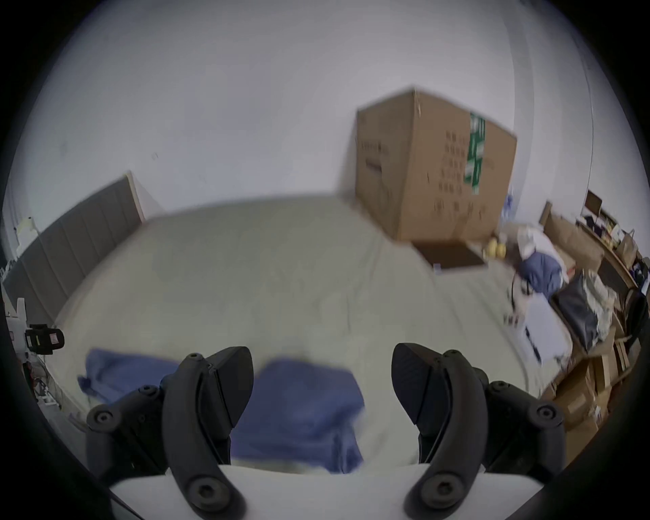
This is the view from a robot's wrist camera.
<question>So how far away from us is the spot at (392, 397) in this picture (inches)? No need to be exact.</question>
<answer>About 10 inches from the camera.</answer>
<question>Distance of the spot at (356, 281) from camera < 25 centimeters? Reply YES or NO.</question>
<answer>NO.</answer>
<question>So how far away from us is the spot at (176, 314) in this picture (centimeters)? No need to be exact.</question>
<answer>The spot at (176, 314) sits about 37 centimeters away.</answer>
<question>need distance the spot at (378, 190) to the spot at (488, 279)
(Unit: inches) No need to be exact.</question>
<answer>They're about 21 inches apart.</answer>
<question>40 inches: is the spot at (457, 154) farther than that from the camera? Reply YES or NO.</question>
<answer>NO.</answer>
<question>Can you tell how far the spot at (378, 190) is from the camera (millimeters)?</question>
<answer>Depth: 721 millimeters.</answer>
